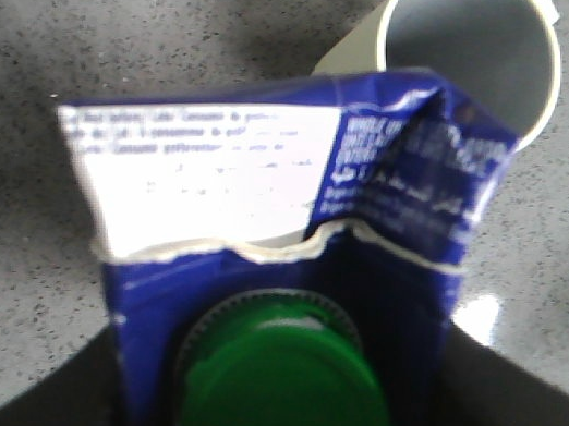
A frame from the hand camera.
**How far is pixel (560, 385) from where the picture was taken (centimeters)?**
Close to 33.6 cm.

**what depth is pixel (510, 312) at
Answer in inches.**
Depth: 12.9 in.

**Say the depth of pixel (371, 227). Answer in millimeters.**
Looks like 87 mm.

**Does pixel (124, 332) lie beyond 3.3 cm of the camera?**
yes

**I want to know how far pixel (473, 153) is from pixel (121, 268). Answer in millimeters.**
About 48 mm.

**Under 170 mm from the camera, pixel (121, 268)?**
yes

